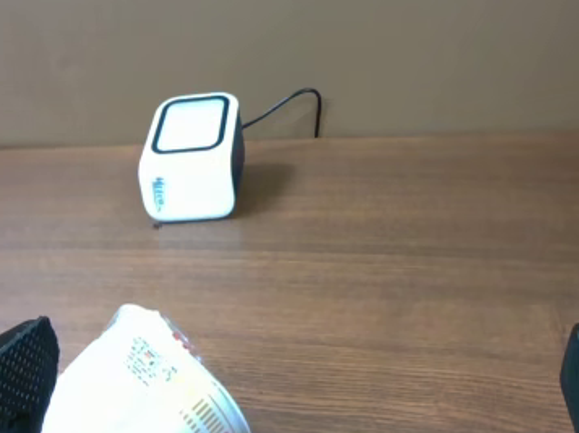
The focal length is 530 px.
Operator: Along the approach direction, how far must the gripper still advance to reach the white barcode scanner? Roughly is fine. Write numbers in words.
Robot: Fifteen inches.
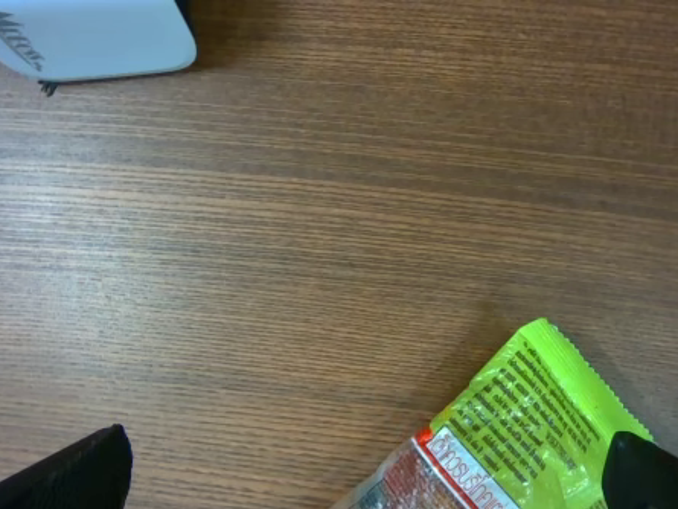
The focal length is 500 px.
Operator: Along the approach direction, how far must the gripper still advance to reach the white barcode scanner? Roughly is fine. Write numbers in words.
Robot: Six inches.
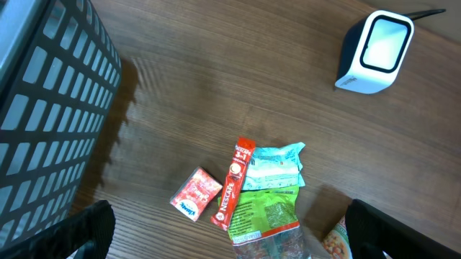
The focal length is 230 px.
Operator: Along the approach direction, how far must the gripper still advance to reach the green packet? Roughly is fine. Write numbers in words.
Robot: Nine inches.
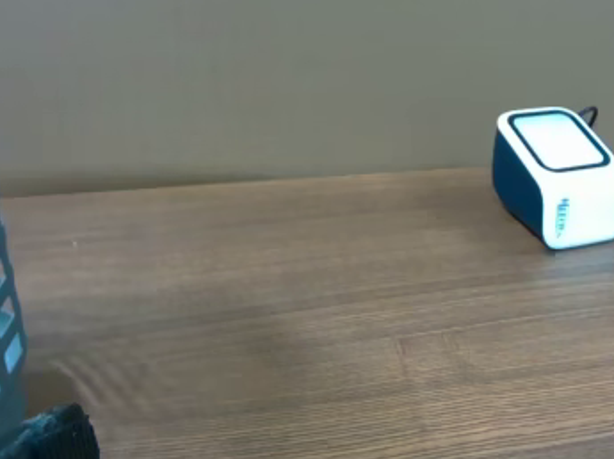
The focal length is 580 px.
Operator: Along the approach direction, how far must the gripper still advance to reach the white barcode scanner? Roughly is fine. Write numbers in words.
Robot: Fifteen inches.
